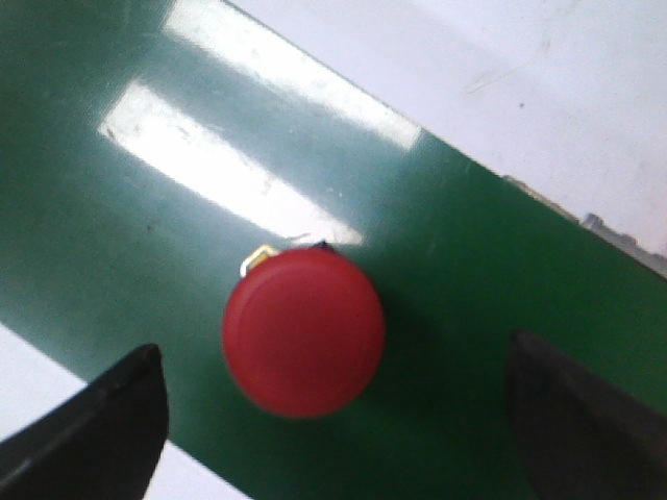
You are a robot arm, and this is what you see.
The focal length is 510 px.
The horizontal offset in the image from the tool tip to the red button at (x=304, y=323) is 1 cm left.
